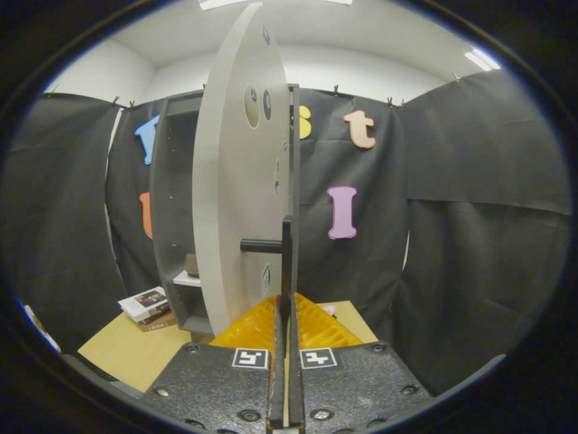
Input: How long would a straight line from the white shelf at (186, 278) to the grey shoe cabinet at (171, 199) be?
Output: about 0.275 meters
Input: From where this photo was taken, how far away is the grey shoe cabinet at (171, 199)?
Output: about 0.491 meters
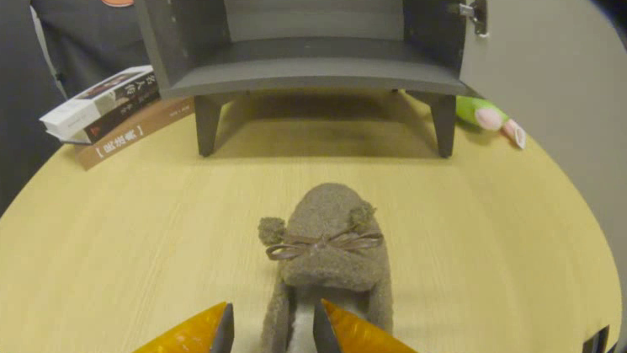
Input: How long would a straight line from the wooden table at (103, 255) to the grey shoe cabinet at (305, 70) be?
Output: about 0.324 meters
Input: From where this photo was taken, how far away is the wooden table at (103, 255)?
Output: about 0.212 meters
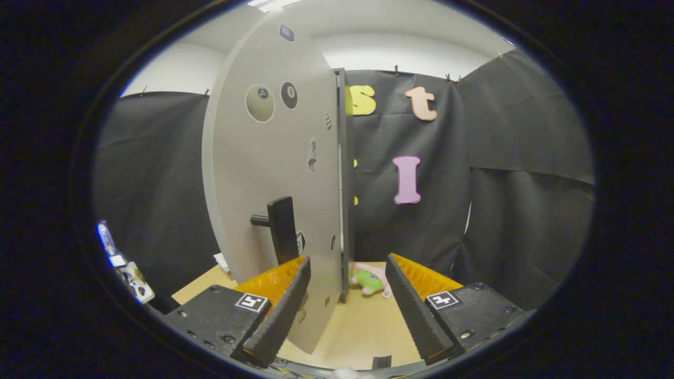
Input: How long would a straight line from pixel (386, 206) to pixel (439, 105) be?
Output: about 0.800 meters
Input: From where this photo was taken, how far away is pixel (453, 195)?
Output: about 0.852 meters
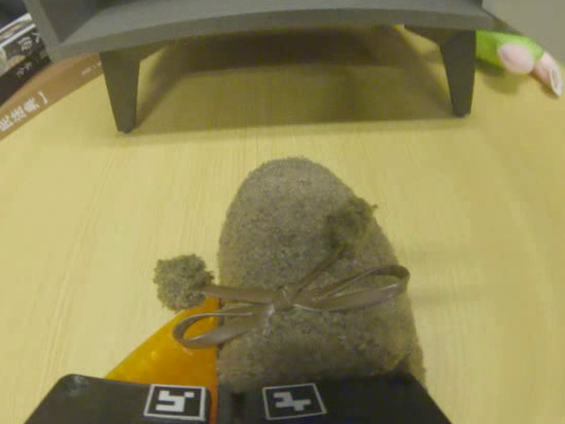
Input: How long would a straight line from the bench at (27, 253) to pixel (253, 386) be?
Output: about 0.239 meters
Input: From where this photo was taken, how far away is the bench at (27, 253)?
Output: about 0.213 meters
